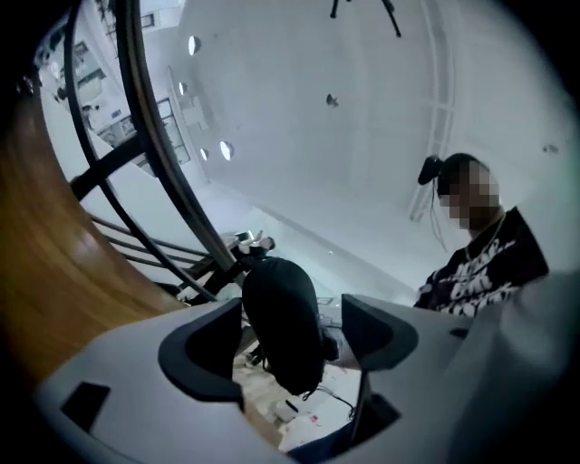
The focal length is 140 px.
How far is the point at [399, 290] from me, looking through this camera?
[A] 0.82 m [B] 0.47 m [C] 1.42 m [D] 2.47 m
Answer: [C] 1.42 m
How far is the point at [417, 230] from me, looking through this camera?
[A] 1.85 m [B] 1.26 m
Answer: [A] 1.85 m
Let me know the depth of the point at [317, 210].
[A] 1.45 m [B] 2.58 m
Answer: [B] 2.58 m
